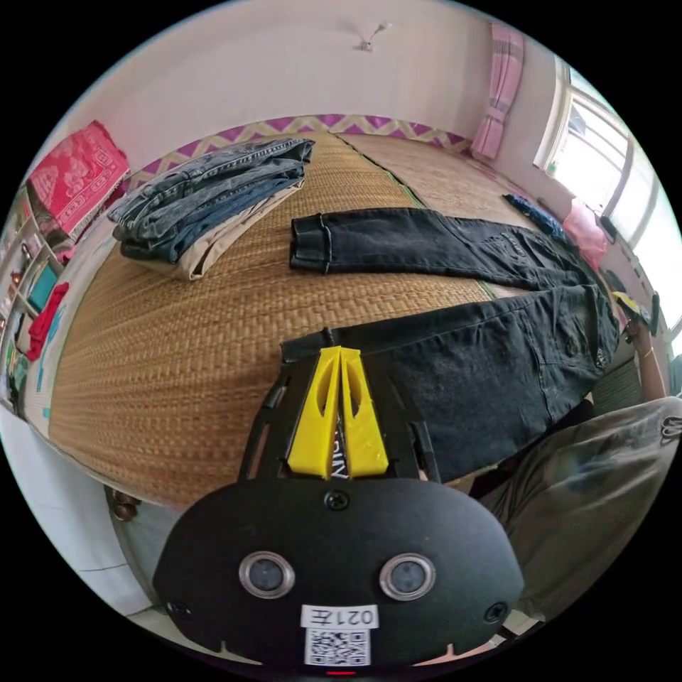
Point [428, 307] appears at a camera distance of 0.271 m.
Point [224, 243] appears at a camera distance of 0.286 m.
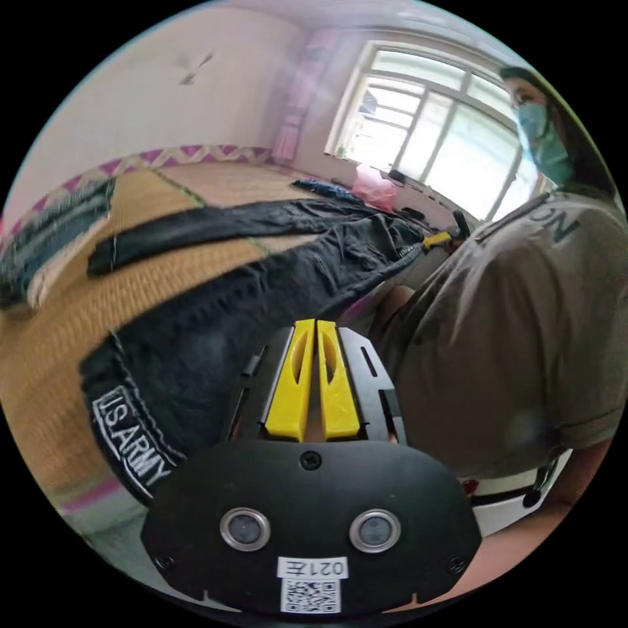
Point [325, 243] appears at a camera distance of 0.481 m.
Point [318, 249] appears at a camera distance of 0.440 m.
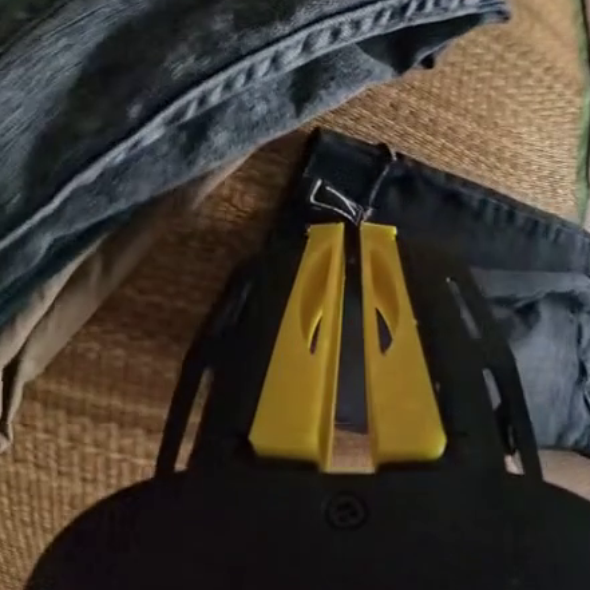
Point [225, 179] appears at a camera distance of 0.243 m.
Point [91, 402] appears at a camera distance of 0.239 m.
